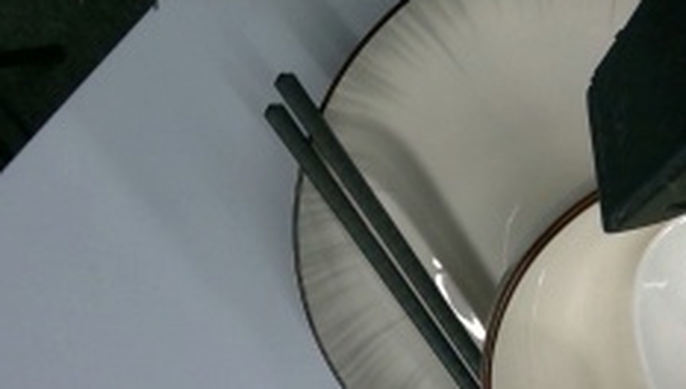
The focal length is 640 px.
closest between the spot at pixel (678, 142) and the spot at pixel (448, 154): the spot at pixel (678, 142)
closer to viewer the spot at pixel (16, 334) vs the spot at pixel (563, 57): the spot at pixel (563, 57)
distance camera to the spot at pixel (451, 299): 0.220 m
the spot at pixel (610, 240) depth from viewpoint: 0.194 m
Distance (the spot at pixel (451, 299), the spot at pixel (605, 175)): 0.140 m
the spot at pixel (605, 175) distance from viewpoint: 0.085 m
